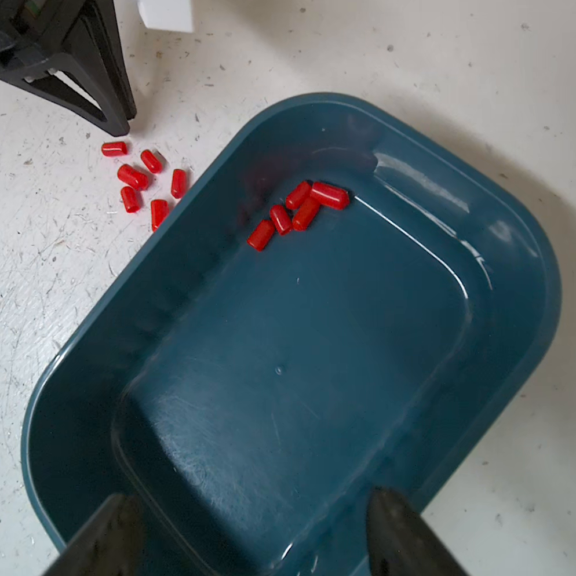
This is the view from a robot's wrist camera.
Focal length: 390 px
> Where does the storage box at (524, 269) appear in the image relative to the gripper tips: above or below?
In the image, the storage box at (524, 269) is above the gripper tips.
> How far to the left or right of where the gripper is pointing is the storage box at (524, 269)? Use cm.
Just about 12.8 cm to the right.
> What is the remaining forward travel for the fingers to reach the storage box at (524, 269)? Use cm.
Around 10.4 cm forward.
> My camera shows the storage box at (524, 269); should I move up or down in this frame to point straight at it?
Move the hand up.
